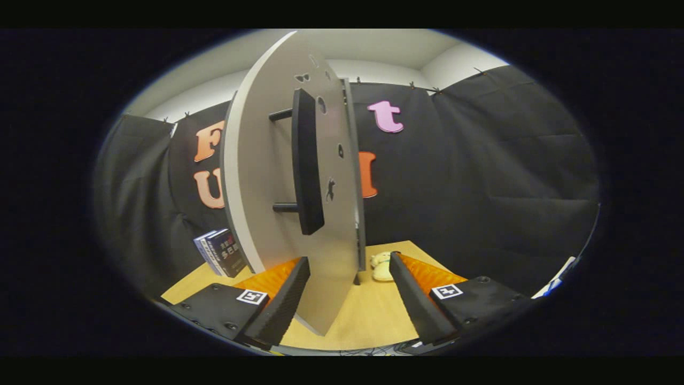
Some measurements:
The camera is separated from the spot at pixel (401,111) by 95.6 cm.
The range from the camera to the spot at pixel (420,92) is 94.5 cm.
In camera coordinates, the spot at pixel (386,214) has a depth of 103.9 cm.
